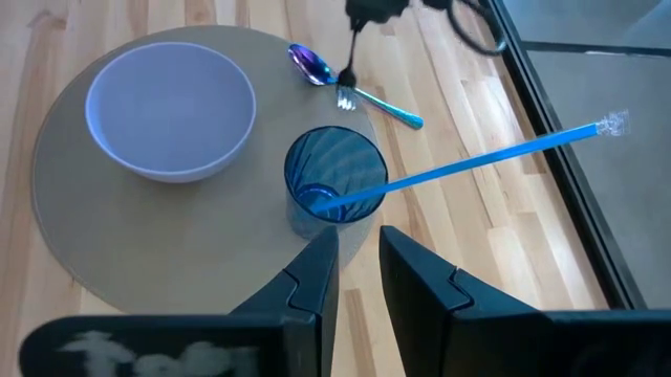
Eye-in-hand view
Determine whether the point at 634,67 is positioned farther from the camera than the thin fork at pixel 348,76. (Y/N) Answer: Y.
Is the spoon at pixel 314,66 less than 79 cm away from where the picture was taken? (Y/N) Answer: Y.
If I'm looking through this camera, how far away is the point at 484,263? Answer: The point at 484,263 appears at a camera distance of 40.7 cm.
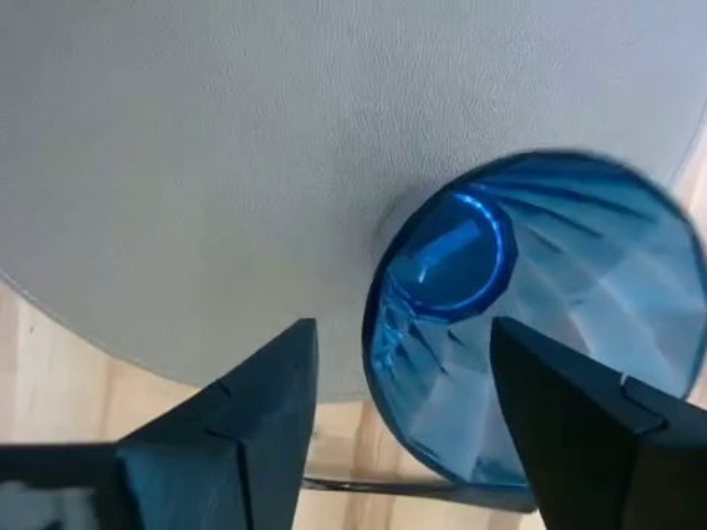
Is the point at 137,324 less than 30 cm away from where the picture was taken? (Y/N) Answer: Y.
If I'm looking through this camera, how far away is the round grey mat at pixel 270,162? Answer: The round grey mat at pixel 270,162 appears at a camera distance of 21.3 cm.
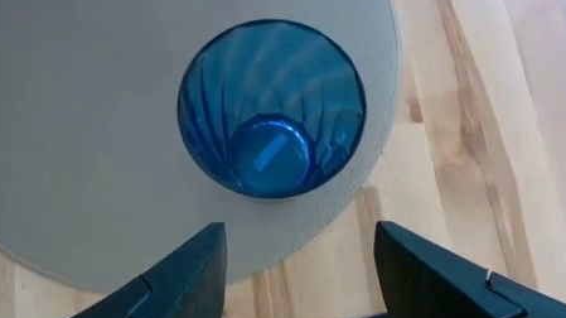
Is the point at 134,80 less than 54 cm away from where the picture was taken? (Y/N) Answer: Y.
If I'm looking through this camera, how far away is the blue cup at pixel 271,106? Answer: The blue cup at pixel 271,106 appears at a camera distance of 29.5 cm.
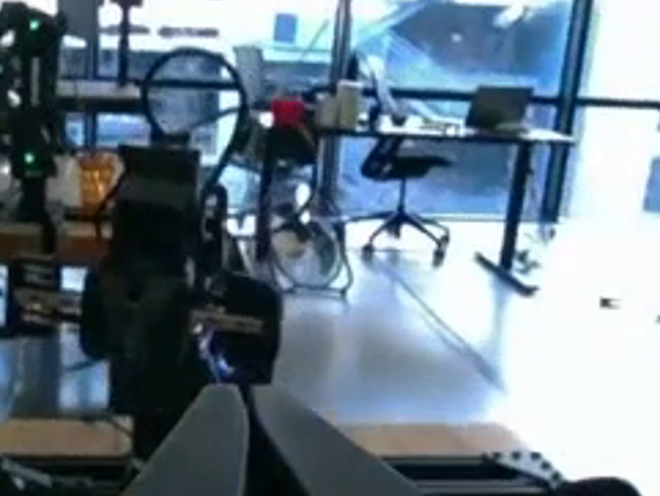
Is the point at 475,206 less than 300 cm away from where the picture was taken? (Y/N) Answer: N.
If I'm looking through this camera, how far away is the point at 631,72? Answer: The point at 631,72 appears at a camera distance of 505.4 cm.
